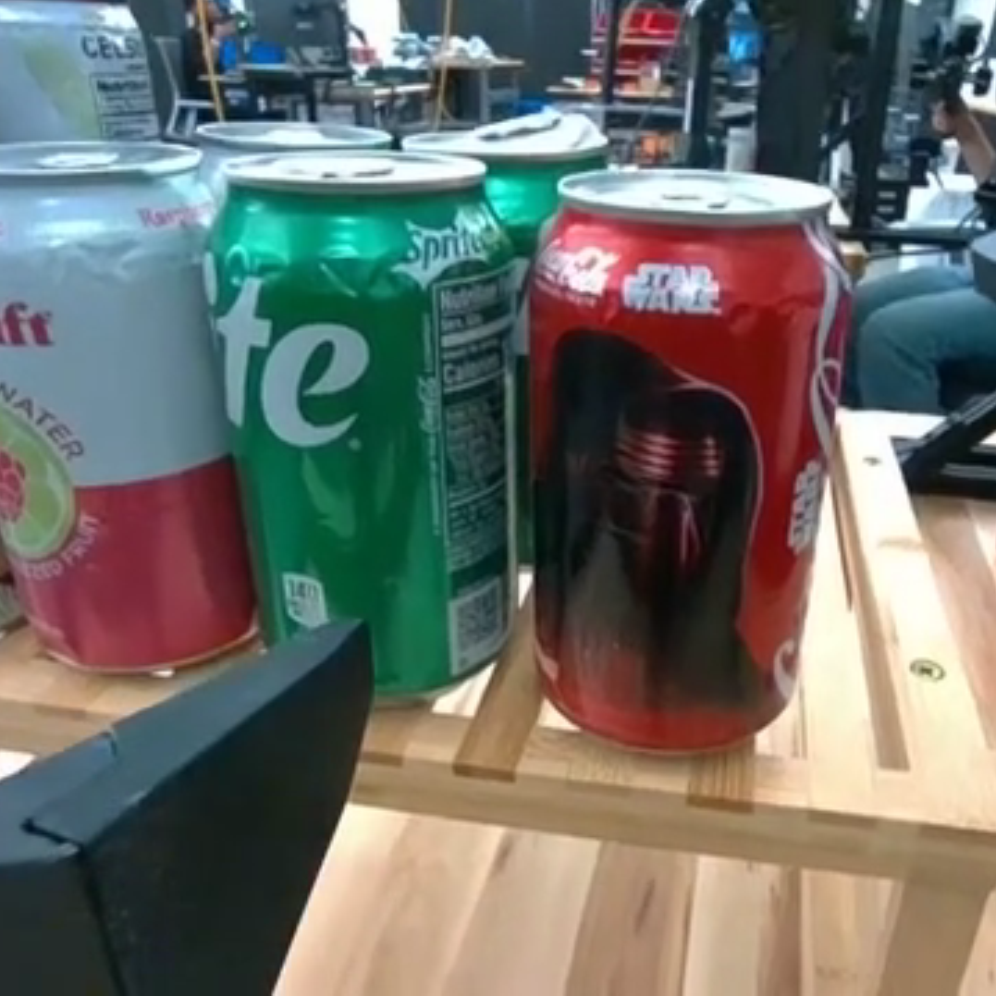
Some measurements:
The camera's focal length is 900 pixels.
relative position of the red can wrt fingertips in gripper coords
Left: 0.1 centimetres, up: 0.9 centimetres and forward: 6.0 centimetres

